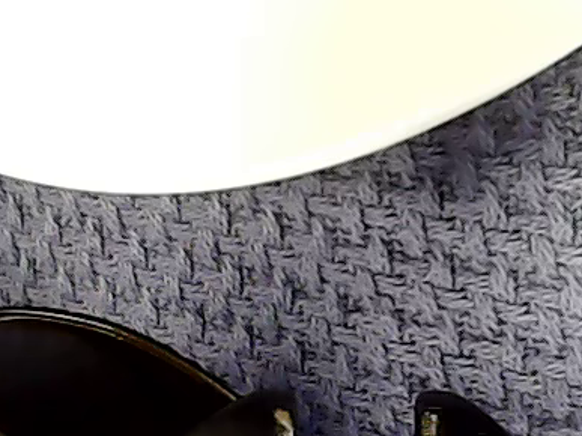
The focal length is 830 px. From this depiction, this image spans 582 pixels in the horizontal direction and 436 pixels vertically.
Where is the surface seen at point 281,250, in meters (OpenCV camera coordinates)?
(-0.002, 0.005, 0.140)

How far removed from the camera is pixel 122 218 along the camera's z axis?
0.486ft

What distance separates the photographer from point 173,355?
15.0 cm

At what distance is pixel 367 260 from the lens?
0.442 feet

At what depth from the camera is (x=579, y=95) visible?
11.5 cm

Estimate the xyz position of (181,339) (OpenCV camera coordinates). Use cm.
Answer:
(-2.0, 2.2, 14.9)

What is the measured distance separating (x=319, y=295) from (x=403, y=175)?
0.083 ft

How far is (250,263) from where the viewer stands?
0.466 feet

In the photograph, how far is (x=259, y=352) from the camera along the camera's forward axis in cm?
14.4

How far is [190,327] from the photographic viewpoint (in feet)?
0.485

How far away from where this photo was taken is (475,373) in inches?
5.12

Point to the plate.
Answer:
(221, 42)

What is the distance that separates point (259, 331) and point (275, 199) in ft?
0.078

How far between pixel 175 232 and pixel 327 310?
30mm
